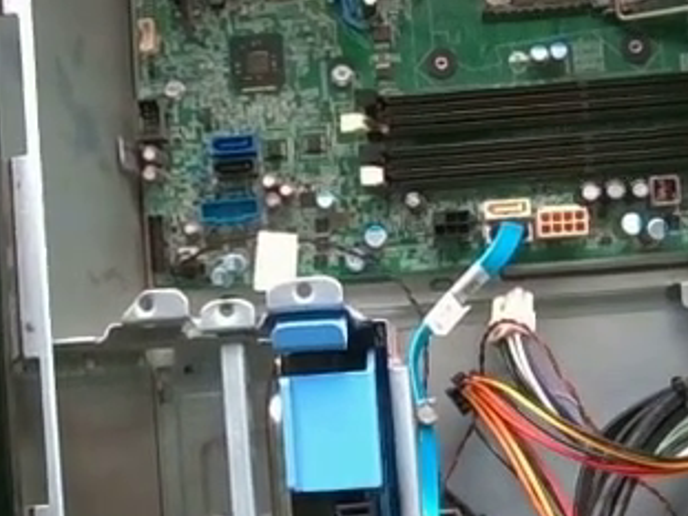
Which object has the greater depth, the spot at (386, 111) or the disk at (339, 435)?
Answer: The spot at (386, 111)
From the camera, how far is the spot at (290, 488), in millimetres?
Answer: 196 millimetres
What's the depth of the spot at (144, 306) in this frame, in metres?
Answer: 0.21 metres
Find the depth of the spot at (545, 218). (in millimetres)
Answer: 332 millimetres
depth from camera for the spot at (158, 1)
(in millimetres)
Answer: 359 millimetres
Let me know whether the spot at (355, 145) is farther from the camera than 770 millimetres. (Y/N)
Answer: N
